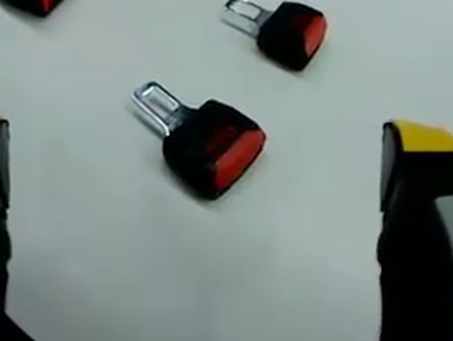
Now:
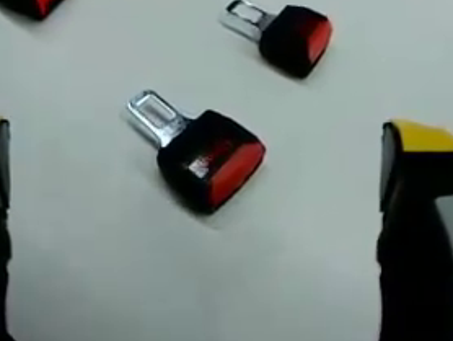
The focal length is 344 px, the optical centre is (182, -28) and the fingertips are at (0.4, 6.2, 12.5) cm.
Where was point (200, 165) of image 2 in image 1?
[204, 152]
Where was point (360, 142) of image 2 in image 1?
[358, 130]
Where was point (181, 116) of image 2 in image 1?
[184, 106]
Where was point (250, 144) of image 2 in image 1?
[252, 131]
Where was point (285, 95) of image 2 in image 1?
[284, 88]
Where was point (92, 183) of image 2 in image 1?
[97, 173]
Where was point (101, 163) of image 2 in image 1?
[104, 157]
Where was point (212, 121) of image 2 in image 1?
[214, 110]
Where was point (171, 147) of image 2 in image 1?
[175, 136]
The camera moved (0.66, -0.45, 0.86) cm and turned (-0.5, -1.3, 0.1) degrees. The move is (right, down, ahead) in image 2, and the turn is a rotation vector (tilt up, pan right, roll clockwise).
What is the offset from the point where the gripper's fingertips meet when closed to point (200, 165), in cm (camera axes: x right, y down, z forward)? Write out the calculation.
Match in image 1: (204, 152)
Lens distortion: too large to triangulate
Depth ≈ 15.7 cm
Right of the camera ≈ 1.0 cm
Down from the camera ≈ 9.9 cm
From the fingertips = (right, down, depth) - fingertips = (1.0, 9.9, 15.7) - (0.4, 6.2, 12.5) = (0.6, 3.7, 3.2) cm
Is that point where the fingertips would close? no
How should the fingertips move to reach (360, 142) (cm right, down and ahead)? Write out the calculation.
Match in image 1: (358, 130)
Lens distortion: too large to triangulate
Depth ≈ 18.7 cm
Right of the camera ≈ 12.0 cm
Down from the camera ≈ 11.4 cm
From the fingertips = (right, down, depth) - fingertips = (12.0, 11.4, 18.7) - (0.4, 6.2, 12.5) = (11.6, 5.2, 6.2) cm
Is that point where the fingertips would close? no
